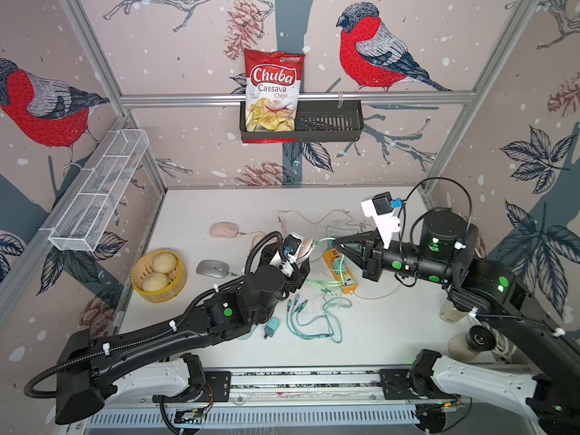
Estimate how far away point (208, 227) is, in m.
1.101
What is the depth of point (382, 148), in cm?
114.3
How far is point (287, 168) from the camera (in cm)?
121.3
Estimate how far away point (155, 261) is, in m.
0.927
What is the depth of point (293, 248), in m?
0.559
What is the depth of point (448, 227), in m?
0.407
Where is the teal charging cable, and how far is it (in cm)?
(320, 327), 85.1 cm
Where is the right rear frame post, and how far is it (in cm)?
(440, 158), 114.3 cm
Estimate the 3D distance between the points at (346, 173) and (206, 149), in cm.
60.8
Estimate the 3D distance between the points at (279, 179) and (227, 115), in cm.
36.4
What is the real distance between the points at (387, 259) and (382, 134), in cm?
74.9
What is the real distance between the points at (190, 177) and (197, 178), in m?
0.031
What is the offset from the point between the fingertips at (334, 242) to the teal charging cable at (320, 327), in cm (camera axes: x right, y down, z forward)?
1.3, 29.4, 29.3
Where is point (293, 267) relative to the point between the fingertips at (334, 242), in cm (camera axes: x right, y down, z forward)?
-8.2, 4.9, -0.3
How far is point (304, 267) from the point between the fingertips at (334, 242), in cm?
10.0
